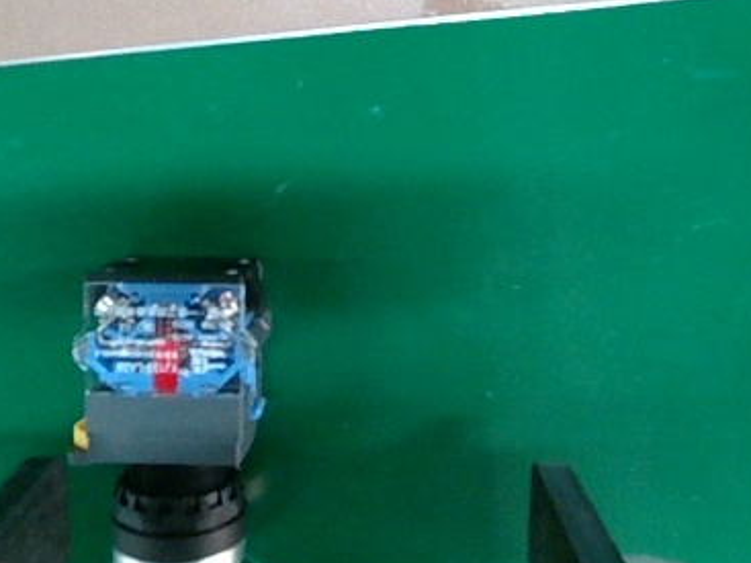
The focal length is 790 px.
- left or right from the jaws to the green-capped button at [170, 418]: left
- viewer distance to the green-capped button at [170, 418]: 149 mm
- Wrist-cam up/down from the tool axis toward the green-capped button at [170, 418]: up
